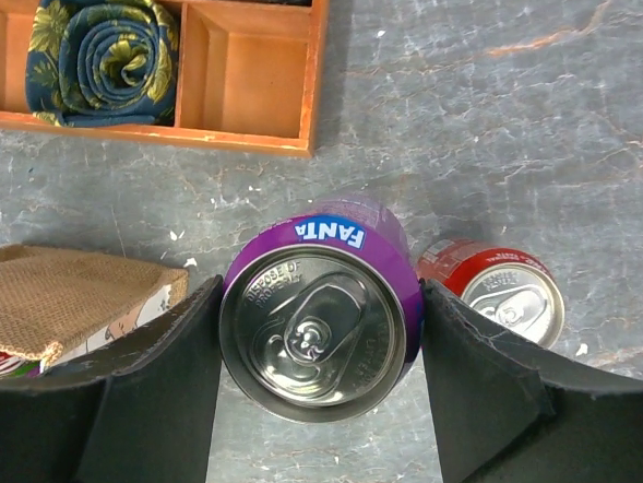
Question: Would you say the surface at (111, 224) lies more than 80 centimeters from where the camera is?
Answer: no

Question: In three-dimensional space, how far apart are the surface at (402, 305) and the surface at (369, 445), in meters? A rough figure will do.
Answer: 0.27 meters

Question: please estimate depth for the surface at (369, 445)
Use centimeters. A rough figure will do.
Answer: 34 centimeters

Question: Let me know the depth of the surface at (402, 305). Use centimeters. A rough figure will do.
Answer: 12 centimeters

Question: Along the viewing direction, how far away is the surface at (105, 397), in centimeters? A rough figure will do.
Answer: 6 centimeters

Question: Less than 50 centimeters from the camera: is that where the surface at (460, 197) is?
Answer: yes

